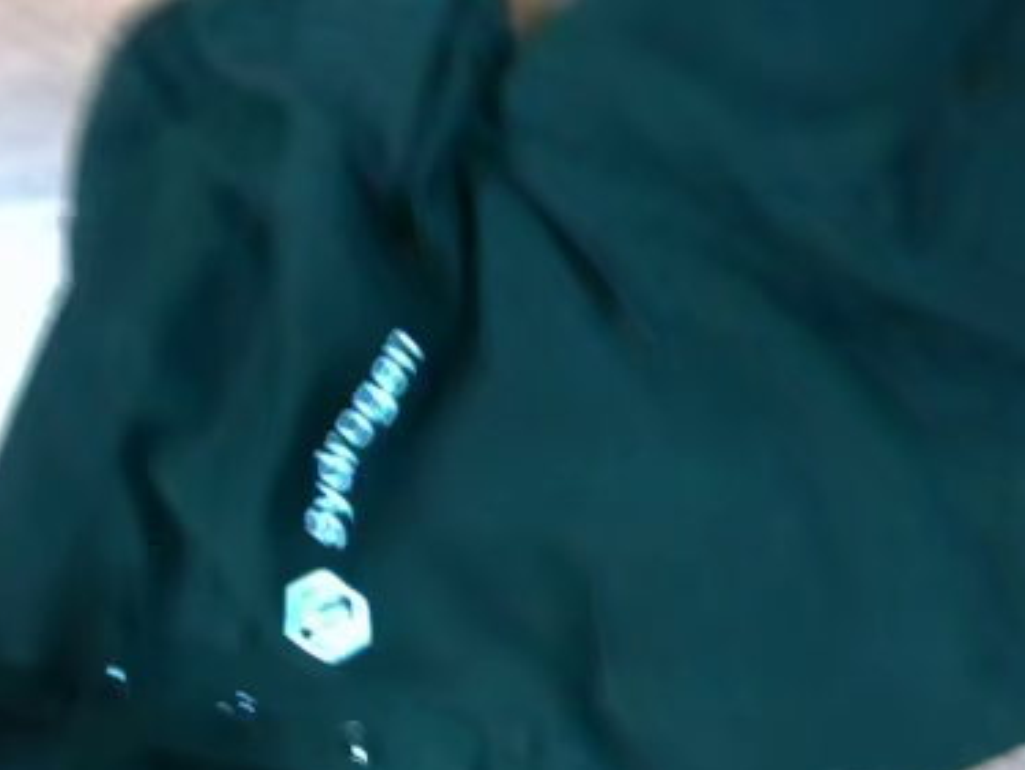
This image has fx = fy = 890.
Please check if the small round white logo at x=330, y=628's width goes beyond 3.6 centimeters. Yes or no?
No
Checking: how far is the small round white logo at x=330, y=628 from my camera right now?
Estimated at 260 millimeters.
